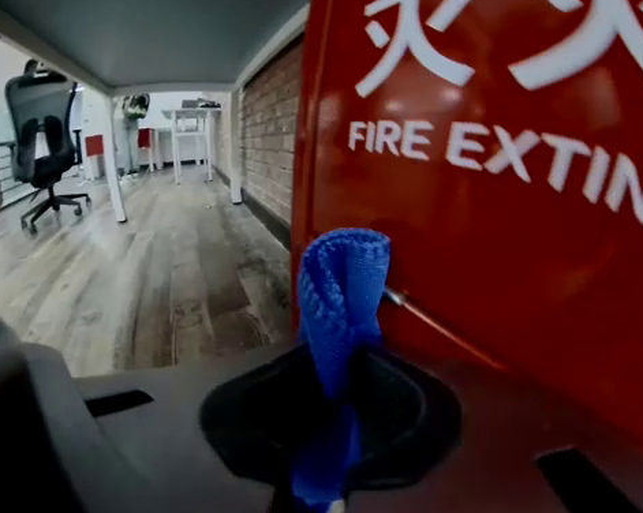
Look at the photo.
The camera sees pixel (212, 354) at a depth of 15 inches.
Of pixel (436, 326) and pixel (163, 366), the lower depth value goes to pixel (436, 326).
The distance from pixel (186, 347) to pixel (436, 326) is 19 inches.
